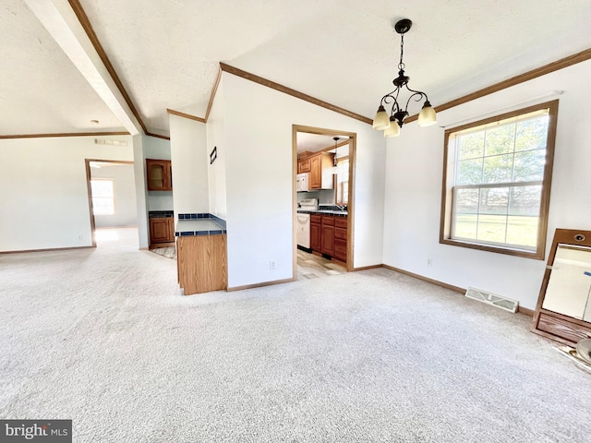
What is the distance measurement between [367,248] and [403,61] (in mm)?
2590

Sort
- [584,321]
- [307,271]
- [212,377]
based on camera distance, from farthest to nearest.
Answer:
[307,271] > [584,321] > [212,377]

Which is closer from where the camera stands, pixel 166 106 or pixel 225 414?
pixel 225 414

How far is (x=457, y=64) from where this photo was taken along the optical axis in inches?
91.7

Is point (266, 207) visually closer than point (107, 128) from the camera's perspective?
Yes

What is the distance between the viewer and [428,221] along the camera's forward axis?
3.26m

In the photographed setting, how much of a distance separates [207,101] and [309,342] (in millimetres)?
3888

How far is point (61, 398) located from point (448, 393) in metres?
2.30

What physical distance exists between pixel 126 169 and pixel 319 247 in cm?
942

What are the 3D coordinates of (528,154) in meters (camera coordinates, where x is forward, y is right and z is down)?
(2.35, 2.40, -0.69)

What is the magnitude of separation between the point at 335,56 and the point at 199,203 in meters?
3.59

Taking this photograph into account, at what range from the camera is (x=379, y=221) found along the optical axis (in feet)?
12.8

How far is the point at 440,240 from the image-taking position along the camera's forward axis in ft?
10.2

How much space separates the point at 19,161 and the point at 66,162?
76 cm

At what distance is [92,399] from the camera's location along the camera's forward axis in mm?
1337

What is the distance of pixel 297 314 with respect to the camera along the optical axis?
2361mm

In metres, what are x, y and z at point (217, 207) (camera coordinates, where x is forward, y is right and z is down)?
(3.78, -1.29, -0.24)

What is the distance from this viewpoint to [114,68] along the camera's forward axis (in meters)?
2.96

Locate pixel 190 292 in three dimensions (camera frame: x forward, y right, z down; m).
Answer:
(2.87, -1.31, 0.89)

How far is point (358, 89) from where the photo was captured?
2.95m

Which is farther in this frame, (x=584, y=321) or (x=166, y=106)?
(x=166, y=106)

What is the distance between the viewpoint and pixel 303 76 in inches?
109

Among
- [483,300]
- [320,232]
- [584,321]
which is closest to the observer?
[584,321]
